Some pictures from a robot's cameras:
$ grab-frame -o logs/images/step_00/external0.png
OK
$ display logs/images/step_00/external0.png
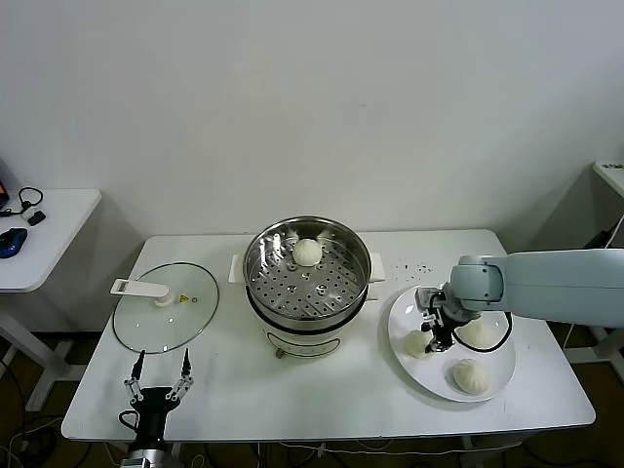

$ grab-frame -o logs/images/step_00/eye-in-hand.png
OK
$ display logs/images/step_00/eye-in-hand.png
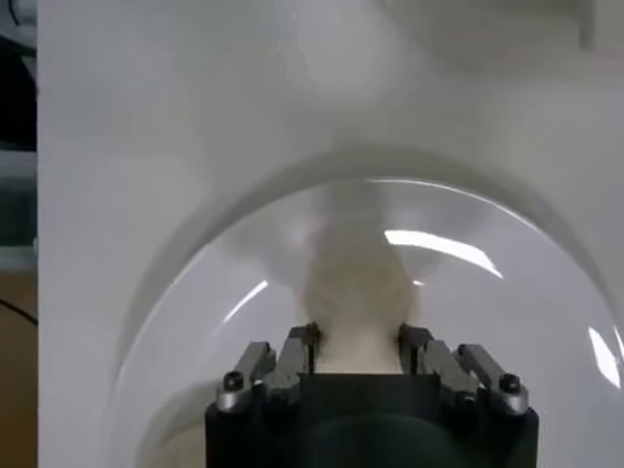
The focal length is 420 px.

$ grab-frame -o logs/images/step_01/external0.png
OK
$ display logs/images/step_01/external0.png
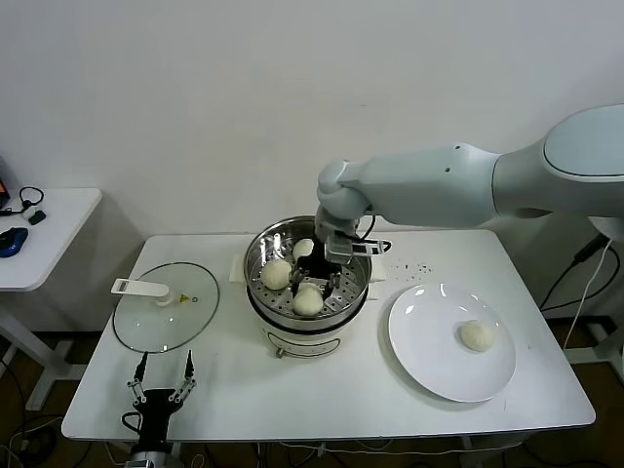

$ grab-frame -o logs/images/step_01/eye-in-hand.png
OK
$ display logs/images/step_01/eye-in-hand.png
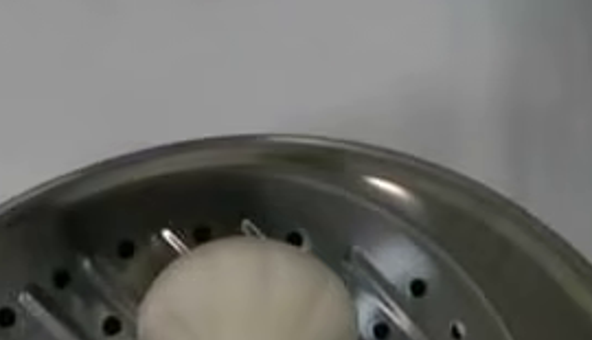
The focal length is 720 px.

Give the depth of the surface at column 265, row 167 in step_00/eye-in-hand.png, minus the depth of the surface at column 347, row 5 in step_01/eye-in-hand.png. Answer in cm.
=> -19 centimeters
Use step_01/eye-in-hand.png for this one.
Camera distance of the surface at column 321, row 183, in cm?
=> 26 centimeters
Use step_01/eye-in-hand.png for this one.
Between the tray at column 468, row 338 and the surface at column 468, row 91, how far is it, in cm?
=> 23 centimeters
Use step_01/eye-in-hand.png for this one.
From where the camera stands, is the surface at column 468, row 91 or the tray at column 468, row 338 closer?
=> the tray at column 468, row 338
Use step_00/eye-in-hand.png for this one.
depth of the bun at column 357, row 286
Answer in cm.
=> 25 centimeters
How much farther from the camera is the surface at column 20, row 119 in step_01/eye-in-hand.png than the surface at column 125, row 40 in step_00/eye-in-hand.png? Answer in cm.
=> 12 centimeters
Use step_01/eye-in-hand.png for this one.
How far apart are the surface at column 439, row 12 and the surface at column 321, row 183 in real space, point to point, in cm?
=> 25 centimeters
